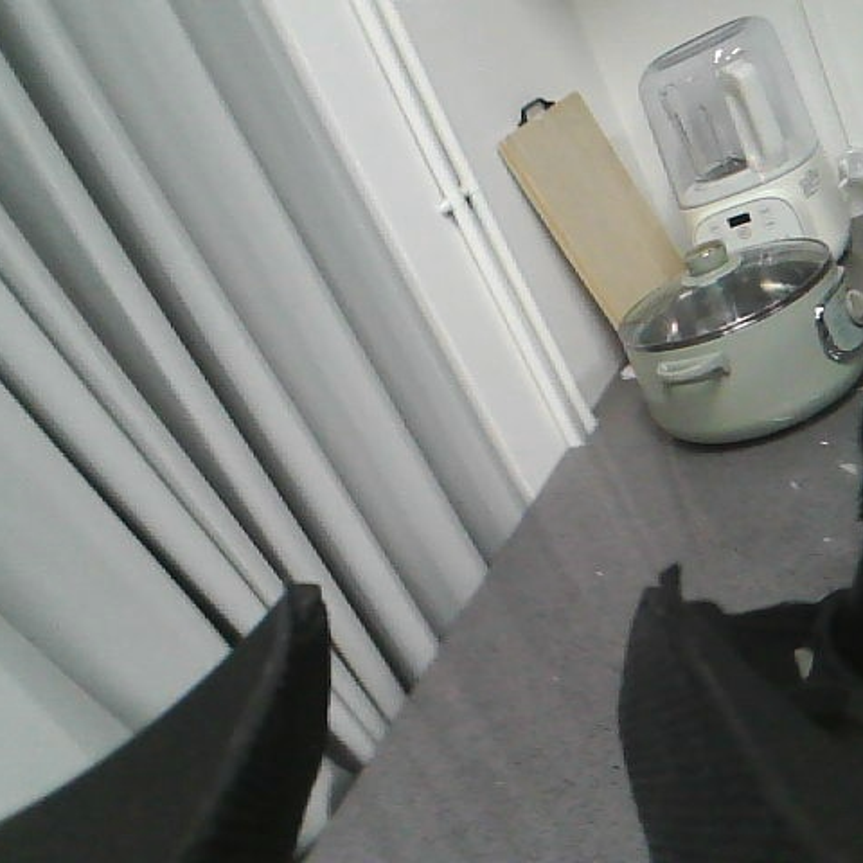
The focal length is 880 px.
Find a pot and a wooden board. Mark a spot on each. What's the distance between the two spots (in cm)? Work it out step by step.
Pot: pixel (743, 346), depth ≈ 89.2 cm
Wooden board: pixel (560, 157), depth ≈ 131.6 cm
Gap in the image plane ≈ 33.7 cm
Depth gap = 131.6 − 89.2 = 42.4 cm
Total distance = √(gap in the image plane² + depth gap²) = √(33.7² + 42.4²) = 54.2 cm
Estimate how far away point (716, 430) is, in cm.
95.0
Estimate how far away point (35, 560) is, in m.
0.649
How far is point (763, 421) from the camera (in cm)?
92.1
